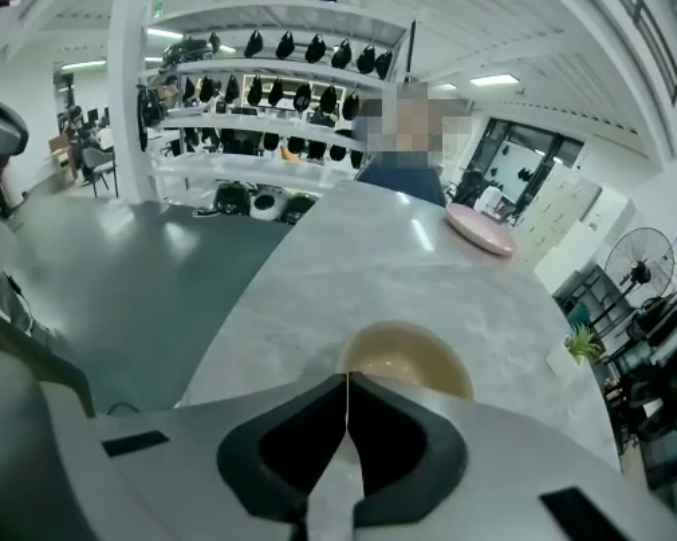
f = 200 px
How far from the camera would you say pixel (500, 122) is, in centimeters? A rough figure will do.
~385 cm
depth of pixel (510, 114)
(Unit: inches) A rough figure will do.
~130 in
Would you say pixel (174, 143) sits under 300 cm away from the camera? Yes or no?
yes
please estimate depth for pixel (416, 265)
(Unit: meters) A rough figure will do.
~0.34 m
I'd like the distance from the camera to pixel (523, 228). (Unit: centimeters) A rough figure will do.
~259 cm
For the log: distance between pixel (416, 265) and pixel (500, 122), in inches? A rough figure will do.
~267 in
